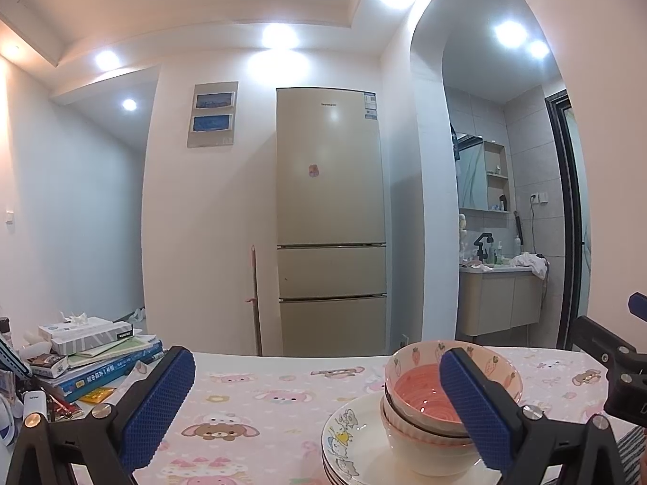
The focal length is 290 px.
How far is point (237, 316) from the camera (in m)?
1.76
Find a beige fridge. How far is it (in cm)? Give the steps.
Pixel: (330, 188)
Edges: (277, 222), (384, 220)
Apparent span = √((384 − 277)² + (222 − 220)²) = 107 px
Real span ≈ 50.8 cm
Distance = focal length × real span / apparent span = 290 × 50.8 / 107 = 137.7 cm
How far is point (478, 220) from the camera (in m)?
1.97
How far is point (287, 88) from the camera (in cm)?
127.1
